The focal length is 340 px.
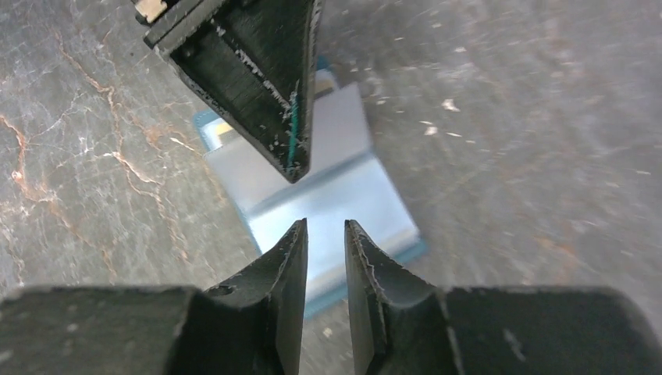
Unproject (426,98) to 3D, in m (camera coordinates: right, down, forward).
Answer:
(0.072, -0.067, 0.250)

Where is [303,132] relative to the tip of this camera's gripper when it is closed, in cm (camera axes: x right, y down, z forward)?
(-1.1, -4.3, 0.9)

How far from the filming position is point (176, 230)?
0.228 m

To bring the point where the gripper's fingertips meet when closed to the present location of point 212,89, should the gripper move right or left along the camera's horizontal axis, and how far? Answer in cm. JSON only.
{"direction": "left", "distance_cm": 4.7}

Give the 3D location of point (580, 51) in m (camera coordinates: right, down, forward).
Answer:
(0.197, -0.108, 0.263)

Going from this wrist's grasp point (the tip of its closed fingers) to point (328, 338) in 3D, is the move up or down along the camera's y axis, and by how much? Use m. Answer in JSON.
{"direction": "down", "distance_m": 0.083}

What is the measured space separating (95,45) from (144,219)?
132 millimetres

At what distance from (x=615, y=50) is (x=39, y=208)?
440 millimetres

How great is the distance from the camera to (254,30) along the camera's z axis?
5.36 inches

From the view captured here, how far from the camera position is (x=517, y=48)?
0.853ft

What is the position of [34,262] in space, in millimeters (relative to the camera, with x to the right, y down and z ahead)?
(-194, 49, 220)

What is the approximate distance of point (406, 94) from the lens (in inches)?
9.84

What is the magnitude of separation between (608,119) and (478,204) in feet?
0.411

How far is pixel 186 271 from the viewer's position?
224mm

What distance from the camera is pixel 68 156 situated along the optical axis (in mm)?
230

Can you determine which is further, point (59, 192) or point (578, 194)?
point (578, 194)

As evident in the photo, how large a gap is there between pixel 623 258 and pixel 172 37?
314 mm

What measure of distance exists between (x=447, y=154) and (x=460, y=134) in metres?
0.018

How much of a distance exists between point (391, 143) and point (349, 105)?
41mm

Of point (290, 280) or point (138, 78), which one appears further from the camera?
point (138, 78)

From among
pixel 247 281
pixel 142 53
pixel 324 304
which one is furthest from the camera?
pixel 142 53

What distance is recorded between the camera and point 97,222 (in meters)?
0.225

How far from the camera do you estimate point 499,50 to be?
0.259 meters

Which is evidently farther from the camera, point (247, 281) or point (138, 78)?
point (138, 78)

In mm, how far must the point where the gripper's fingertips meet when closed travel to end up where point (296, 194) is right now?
78

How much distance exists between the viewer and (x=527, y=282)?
0.236 metres

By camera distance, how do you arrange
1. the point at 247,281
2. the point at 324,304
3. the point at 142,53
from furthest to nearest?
the point at 142,53
the point at 324,304
the point at 247,281
